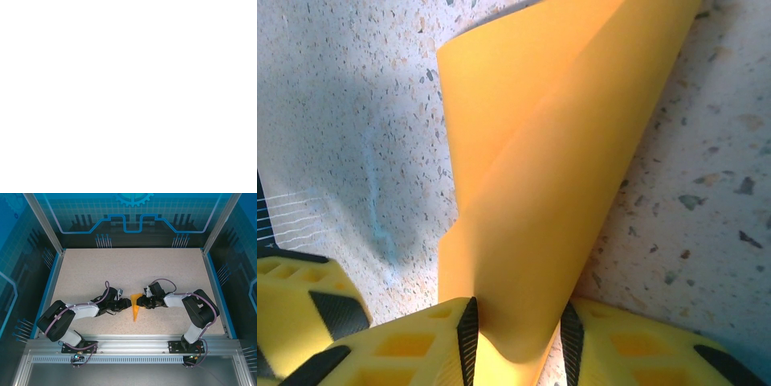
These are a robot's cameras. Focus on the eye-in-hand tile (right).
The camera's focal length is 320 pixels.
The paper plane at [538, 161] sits 0.05 metres from the gripper's fingertips.
